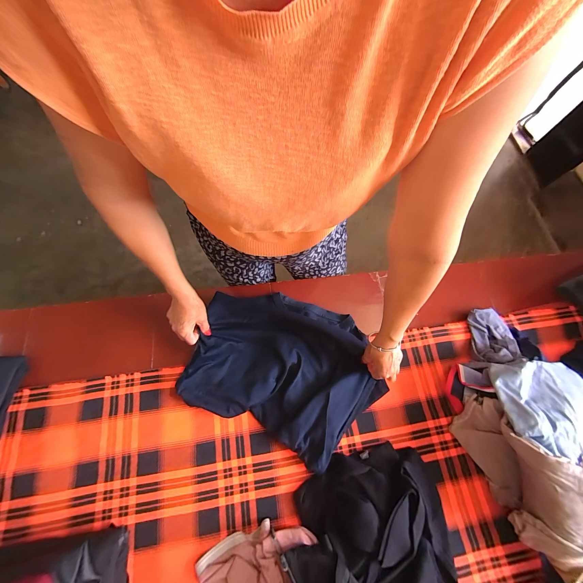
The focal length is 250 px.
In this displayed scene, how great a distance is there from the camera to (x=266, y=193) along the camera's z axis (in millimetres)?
258

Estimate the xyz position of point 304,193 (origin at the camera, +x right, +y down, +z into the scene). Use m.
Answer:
(0.014, -0.102, 0.258)

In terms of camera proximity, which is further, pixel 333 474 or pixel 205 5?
pixel 333 474

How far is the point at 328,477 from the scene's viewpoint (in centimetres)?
50.6

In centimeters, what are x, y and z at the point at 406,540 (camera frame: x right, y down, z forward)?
(20.8, 45.1, 44.4)

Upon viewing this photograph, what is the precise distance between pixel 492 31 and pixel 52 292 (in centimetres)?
162.0

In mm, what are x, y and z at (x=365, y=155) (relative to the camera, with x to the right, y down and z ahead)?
(66, -122, 220)

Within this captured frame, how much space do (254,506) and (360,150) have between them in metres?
0.643

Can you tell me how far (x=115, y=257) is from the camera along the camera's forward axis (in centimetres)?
125.7

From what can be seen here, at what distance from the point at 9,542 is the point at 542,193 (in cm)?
241.8

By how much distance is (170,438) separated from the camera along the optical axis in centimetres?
53.0

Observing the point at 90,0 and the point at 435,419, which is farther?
the point at 435,419

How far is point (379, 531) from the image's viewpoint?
443 millimetres

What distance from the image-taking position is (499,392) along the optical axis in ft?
1.621

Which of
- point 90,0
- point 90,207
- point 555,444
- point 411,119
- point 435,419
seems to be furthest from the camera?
point 90,207

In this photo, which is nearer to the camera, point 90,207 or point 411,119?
point 411,119

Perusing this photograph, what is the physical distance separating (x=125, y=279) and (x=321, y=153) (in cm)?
131.0

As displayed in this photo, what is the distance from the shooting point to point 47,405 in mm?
528

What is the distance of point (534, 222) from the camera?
141.8cm

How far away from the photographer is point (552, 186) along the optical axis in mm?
1401

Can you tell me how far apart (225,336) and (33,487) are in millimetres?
464

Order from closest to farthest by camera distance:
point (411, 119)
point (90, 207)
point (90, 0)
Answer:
point (90, 0)
point (411, 119)
point (90, 207)

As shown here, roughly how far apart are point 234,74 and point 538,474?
705 millimetres
